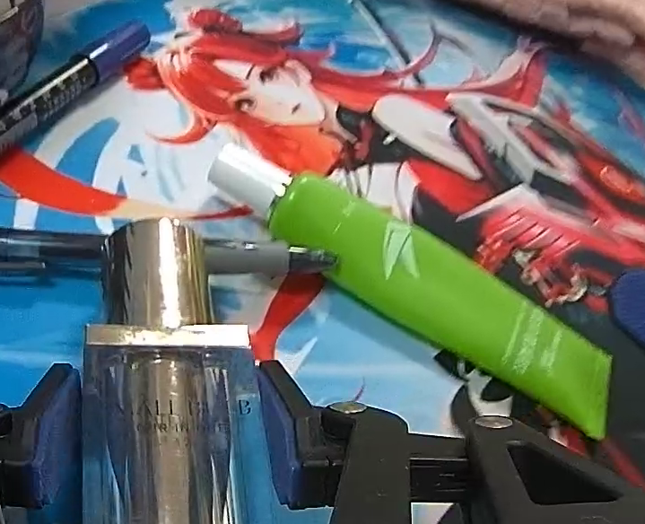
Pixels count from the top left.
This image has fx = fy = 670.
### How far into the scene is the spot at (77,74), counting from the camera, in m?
Looks like 0.228 m.

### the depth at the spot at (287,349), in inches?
I'd say 7.7 in.

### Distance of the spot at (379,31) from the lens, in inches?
I'd say 13.3 in.

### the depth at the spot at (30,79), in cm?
About 23.9 cm.

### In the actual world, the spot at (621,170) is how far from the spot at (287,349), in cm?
About 22.3 cm, straight-line.

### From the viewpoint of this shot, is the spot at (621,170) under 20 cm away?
no

